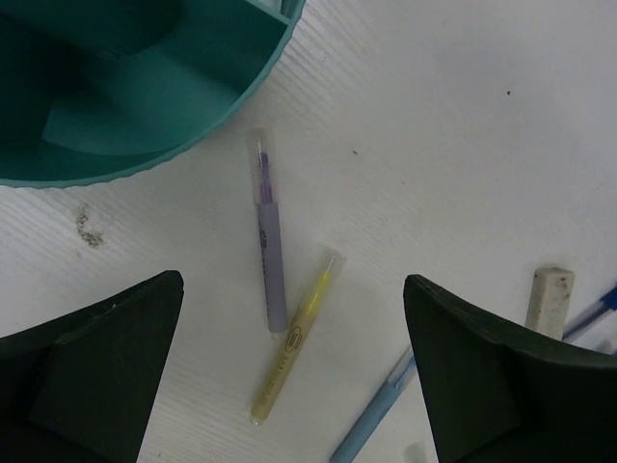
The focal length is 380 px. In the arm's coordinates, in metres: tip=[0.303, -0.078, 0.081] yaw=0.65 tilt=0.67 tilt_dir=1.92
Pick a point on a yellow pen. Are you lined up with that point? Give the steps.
Yellow pen: pixel (333, 260)
Going straight down, the gripper lands at: (269, 242)
Offset right in the picture: about 0.036 m
Offset up in the picture: about -0.014 m
Picture right, in the arm's axes = (cos(yaw), sin(yaw)) = (cos(0.65), sin(0.65)) = (0.796, 0.605)
Picture up, in the arm's axes = (-sin(yaw), cos(yaw)) = (-0.605, 0.796)
Move = offset right * picture right + offset up * picture up = 0.036 * (0.796, 0.605) + (-0.014) * (-0.605, 0.796) = (0.037, 0.011) m
New position = tip + move = (0.303, -0.078) + (0.037, 0.011) = (0.340, -0.067) m
Length of the move = sqrt(0.037^2 + 0.011^2) = 0.039 m
Lined up (within 0.02 m)? 0.039 >= 0.02, so no
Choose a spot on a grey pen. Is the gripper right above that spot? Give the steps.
Grey pen: pixel (260, 140)
Going straight down, the gripper lands at: (269, 242)
Offset right in the picture: about -0.003 m
Offset up in the picture: about 0.054 m
Picture right, in the arm's axes = (cos(yaw), sin(yaw)) = (cos(0.65), sin(0.65)) = (0.796, 0.605)
Picture up, in the arm's axes = (-sin(yaw), cos(yaw)) = (-0.605, 0.796)
Move = offset right * picture right + offset up * picture up = -0.003 * (0.796, 0.605) + 0.054 * (-0.605, 0.796) = (-0.035, 0.041) m
New position = tip + move = (0.303, -0.078) + (-0.035, 0.041) = (0.268, -0.037) m
Length of the move = sqrt((-0.035)^2 + 0.041^2) = 0.054 m
Lined up (within 0.02 m)? 0.054 >= 0.02, so no
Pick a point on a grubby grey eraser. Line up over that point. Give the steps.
Grubby grey eraser: pixel (549, 301)
Going straight down, the gripper lands at: (269, 242)
Offset right in the picture: about 0.178 m
Offset up in the picture: about -0.046 m
Picture right, in the arm's axes = (cos(yaw), sin(yaw)) = (cos(0.65), sin(0.65)) = (0.796, 0.605)
Picture up, in the arm's axes = (-sin(yaw), cos(yaw)) = (-0.605, 0.796)
Move = offset right * picture right + offset up * picture up = 0.178 * (0.796, 0.605) + (-0.046) * (-0.605, 0.796) = (0.170, 0.071) m
New position = tip + move = (0.303, -0.078) + (0.170, 0.071) = (0.473, -0.007) m
Length of the move = sqrt(0.170^2 + 0.071^2) = 0.184 m
Already lined up (within 0.02 m)? 0.184 >= 0.02, so no
